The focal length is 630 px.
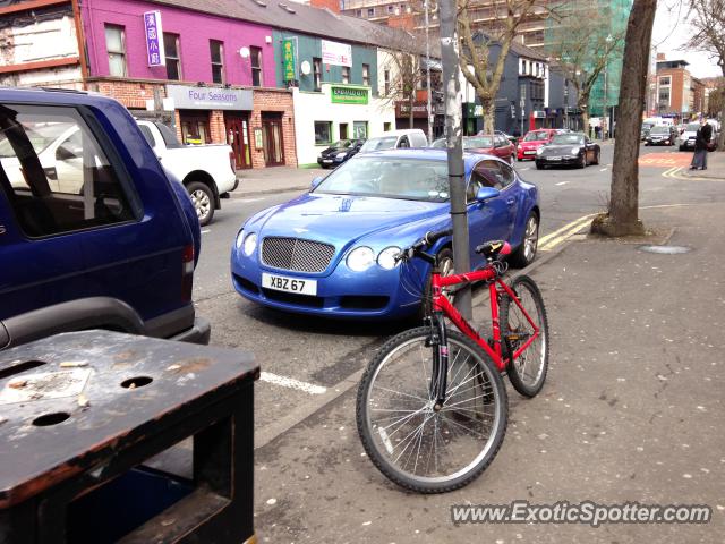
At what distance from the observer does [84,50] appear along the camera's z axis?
23.3 meters

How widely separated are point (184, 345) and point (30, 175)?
1629 millimetres

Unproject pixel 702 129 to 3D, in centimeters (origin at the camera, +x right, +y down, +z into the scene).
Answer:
(1061, -443, 1975)

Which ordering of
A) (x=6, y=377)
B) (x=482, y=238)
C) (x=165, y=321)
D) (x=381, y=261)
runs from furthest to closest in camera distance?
(x=482, y=238), (x=381, y=261), (x=165, y=321), (x=6, y=377)

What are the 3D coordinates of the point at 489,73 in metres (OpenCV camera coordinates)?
(12.28, -19.15, 61.06)

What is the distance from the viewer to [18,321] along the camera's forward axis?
269 cm

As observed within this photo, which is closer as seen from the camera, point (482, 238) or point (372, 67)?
point (482, 238)

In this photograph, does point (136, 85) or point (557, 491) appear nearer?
point (557, 491)

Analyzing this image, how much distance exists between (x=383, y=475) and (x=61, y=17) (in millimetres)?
25274

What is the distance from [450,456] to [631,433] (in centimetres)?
105

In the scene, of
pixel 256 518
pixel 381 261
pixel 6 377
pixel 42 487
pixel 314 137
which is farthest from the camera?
pixel 314 137

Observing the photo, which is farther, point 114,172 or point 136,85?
point 136,85

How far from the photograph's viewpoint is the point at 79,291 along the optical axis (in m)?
2.94

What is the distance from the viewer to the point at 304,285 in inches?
200

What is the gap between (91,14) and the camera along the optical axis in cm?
2316

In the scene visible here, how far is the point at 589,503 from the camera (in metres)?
2.84

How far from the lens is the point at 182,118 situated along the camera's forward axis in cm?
2734

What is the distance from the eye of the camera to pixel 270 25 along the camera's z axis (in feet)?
104

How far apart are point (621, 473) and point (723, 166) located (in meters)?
25.5

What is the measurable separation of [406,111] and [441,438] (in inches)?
1698

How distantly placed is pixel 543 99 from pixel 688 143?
109 ft

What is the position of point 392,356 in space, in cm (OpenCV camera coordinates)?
(14, 39, 292)

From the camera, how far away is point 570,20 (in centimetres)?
5666
